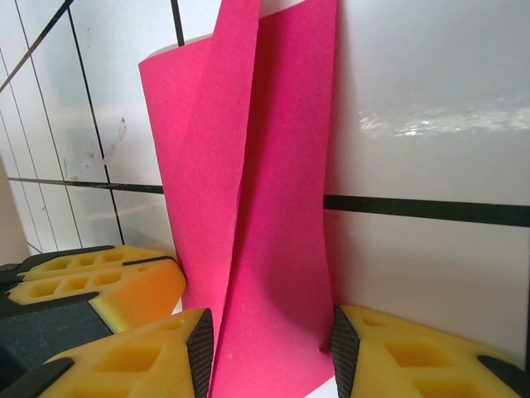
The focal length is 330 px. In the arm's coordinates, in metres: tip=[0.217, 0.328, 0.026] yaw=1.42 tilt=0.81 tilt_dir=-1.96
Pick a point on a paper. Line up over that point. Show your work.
Paper: pixel (249, 166)
Where the gripper would land: (295, 308)
Offset right in the picture ≈ -0.016 m
Offset up in the picture ≈ 0.042 m
Picture right, in the arm's axes = (cos(yaw), sin(yaw)) = (cos(1.42), sin(1.42)) = (0.150, 0.989)
Picture up, in the arm's axes = (-sin(yaw), cos(yaw)) = (-0.989, 0.150)
Move = offset right × picture right + offset up × picture up = -0.016 × (0.150, 0.989) + 0.042 × (-0.989, 0.150) = (-0.044, -0.010) m
Goal = tip + move = (0.217, 0.328) + (-0.044, -0.010) = (0.173, 0.318) m
Length of the move = √((-0.044)² + (-0.010)²) = 0.045 m
Lined up already (within 0.02 m)? 0.045 ≥ 0.02, so no
